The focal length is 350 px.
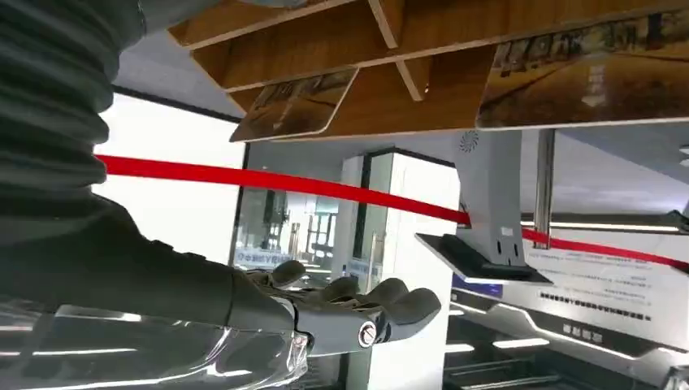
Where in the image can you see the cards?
(296, 104)

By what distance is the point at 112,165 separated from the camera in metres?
0.93
